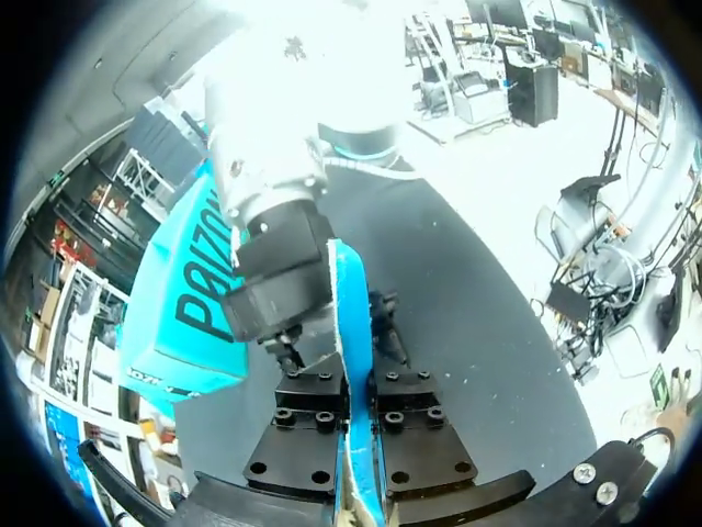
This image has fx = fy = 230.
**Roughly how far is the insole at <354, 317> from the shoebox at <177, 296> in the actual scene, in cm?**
approx. 27.6 cm

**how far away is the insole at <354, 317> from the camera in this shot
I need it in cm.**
approx. 8.4 cm

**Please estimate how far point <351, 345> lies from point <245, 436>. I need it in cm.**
approx. 30.9 cm

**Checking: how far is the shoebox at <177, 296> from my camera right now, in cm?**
approx. 23.2 cm

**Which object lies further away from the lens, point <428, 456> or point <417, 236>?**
point <417, 236>

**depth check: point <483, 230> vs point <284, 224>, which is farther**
point <483, 230>

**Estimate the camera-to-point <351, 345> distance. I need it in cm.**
approx. 8.6 cm

